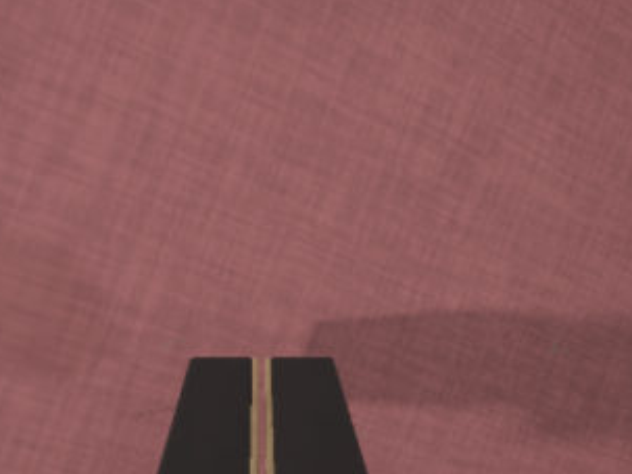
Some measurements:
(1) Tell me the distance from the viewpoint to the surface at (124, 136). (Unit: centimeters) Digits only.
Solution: 10.5
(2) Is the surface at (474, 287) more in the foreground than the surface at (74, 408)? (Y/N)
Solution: N.
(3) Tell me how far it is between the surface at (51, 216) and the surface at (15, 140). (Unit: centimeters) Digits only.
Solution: 1.2
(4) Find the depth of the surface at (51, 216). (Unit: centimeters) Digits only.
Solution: 10.1
